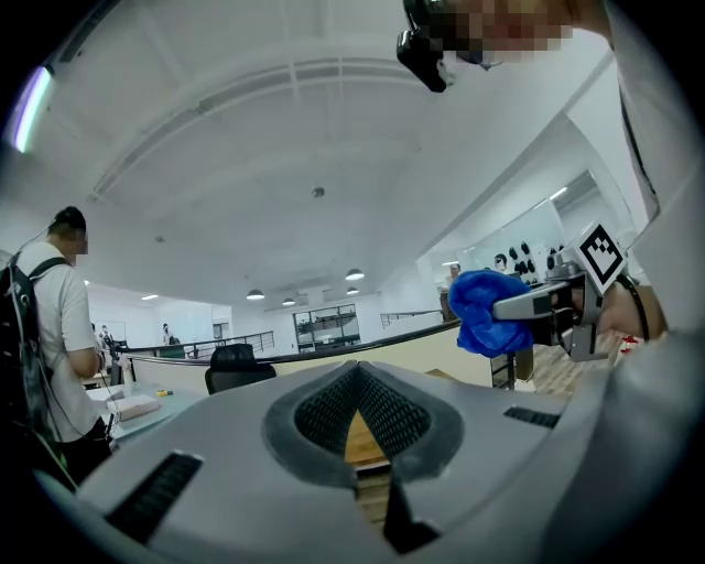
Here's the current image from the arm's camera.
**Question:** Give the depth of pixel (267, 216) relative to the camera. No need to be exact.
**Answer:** about 3.03 metres

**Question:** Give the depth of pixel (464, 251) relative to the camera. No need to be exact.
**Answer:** about 3.96 metres

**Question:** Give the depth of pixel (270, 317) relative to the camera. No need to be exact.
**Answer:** about 6.34 metres

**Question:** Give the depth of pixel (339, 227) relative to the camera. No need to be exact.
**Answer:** about 3.88 metres

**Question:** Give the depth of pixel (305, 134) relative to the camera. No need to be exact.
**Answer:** about 1.81 metres

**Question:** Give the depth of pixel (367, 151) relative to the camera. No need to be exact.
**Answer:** about 2.24 metres

